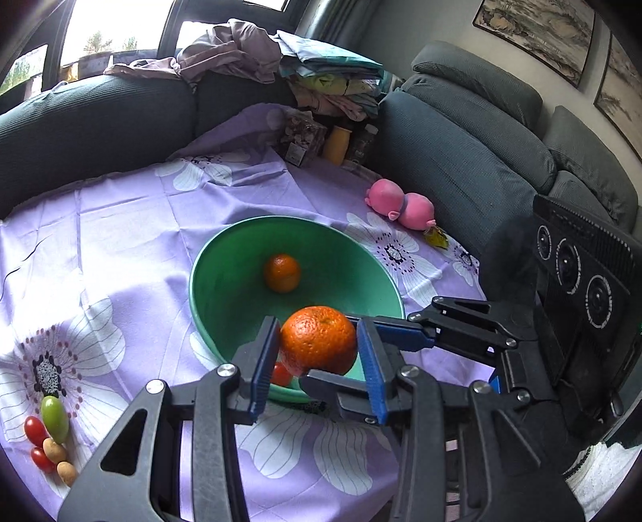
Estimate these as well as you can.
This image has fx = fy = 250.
pixel 415,66 minus the purple flowered cloth at 120,249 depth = 47.9 centimetres
the purple flowered cloth at 120,249 / the pink plush toy at 399,205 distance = 55.1 centimetres
measured depth of the green bowl at 225,277 = 25.7 centimetres
closer one (pixel 301,369, the pink plush toy at 399,205) = Pixel 301,369
